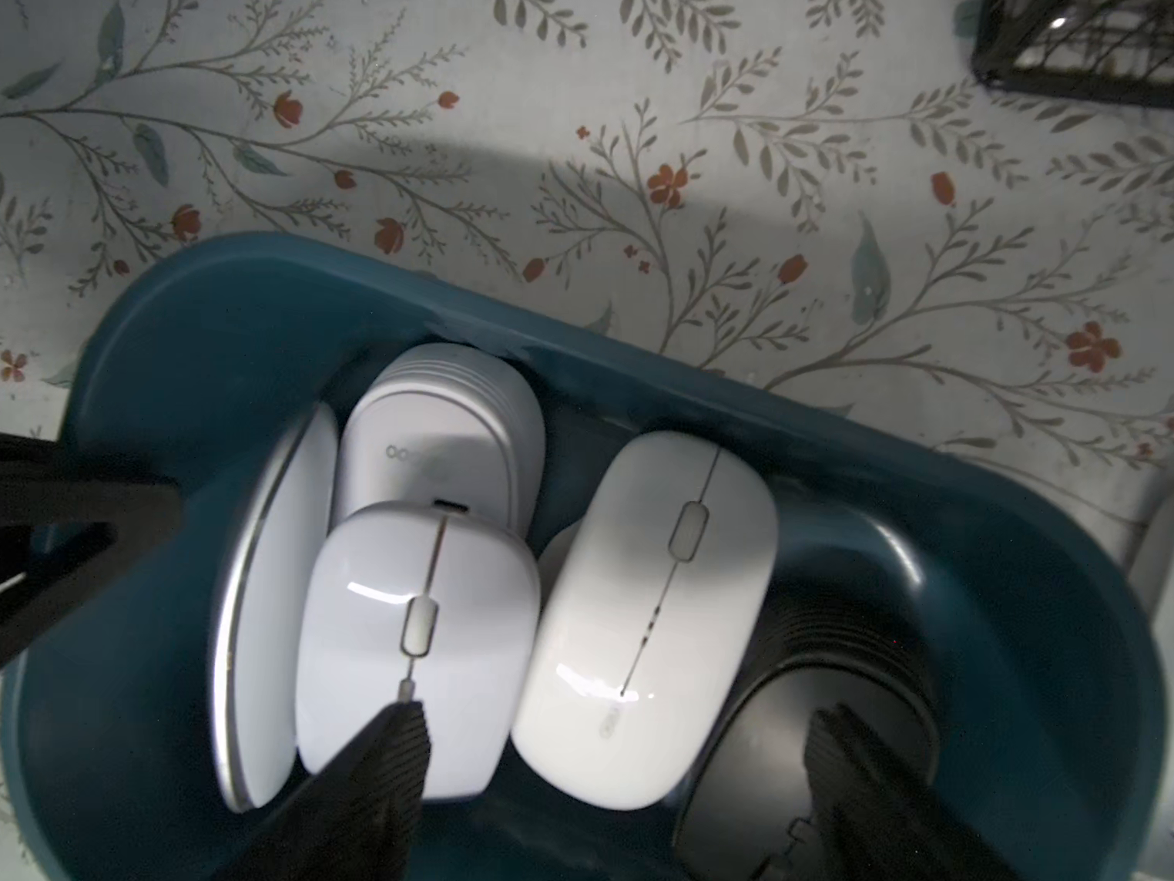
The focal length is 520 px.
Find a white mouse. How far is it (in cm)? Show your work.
Pixel: (662, 578)
Endpoints: (580, 799), (715, 445)
Size in the image = sqrt((715 - 580)**2 + (799 - 445)**2) = 379 px
Physical size ~ 9.9 cm
Depth = focal length * physical size / size in the image = 520 * 9.9 / 379 = 13.6 cm
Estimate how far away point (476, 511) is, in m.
0.146
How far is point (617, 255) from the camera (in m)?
0.172
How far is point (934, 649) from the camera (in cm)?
16.0
